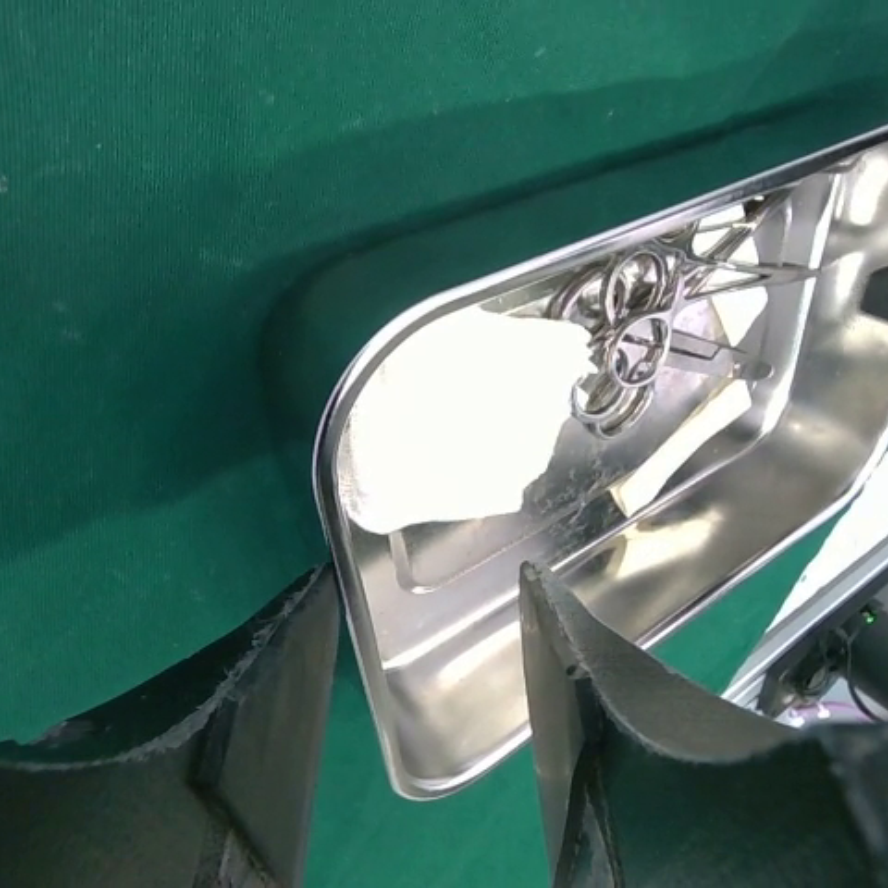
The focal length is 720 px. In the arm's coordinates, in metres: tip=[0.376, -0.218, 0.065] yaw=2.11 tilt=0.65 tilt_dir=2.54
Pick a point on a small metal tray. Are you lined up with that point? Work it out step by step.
Small metal tray: pixel (872, 202)
Spot straight below the gripper: (362, 496)
Offset right in the image ≈ 0.213 m
Offset up in the image ≈ 0.035 m
Image right, in the arm's axes = (cos(yaw), sin(yaw)) = (cos(2.11), sin(2.11)) = (-0.513, 0.858)
Image up, in the arm's axes = (-sin(yaw), cos(yaw)) = (-0.858, -0.513)
Move = offset right × image right + offset up × image up = 0.213 × (-0.513, 0.858) + 0.035 × (-0.858, -0.513) = (-0.139, 0.165) m
Target = tip + move = (0.376, -0.218) + (-0.139, 0.165) = (0.237, -0.053) m
Length of the move = √((-0.139)² + 0.165²) = 0.216 m
Lined up (within 0.02 m)? 0.216 ≥ 0.02, so no
